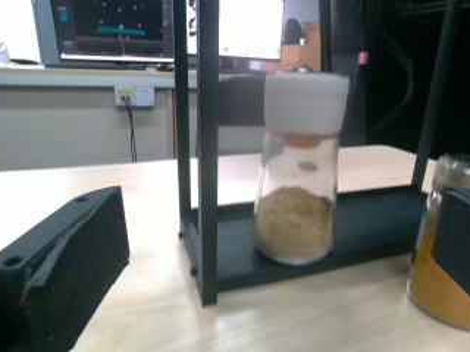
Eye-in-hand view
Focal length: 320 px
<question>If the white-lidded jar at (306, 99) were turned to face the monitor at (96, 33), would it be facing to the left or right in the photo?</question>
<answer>Left.</answer>
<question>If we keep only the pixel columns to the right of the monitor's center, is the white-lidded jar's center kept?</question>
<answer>Yes.</answer>
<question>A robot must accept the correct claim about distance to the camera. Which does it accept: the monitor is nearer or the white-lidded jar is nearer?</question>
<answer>The white-lidded jar is nearer.</answer>
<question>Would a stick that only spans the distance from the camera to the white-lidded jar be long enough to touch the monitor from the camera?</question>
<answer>No.</answer>
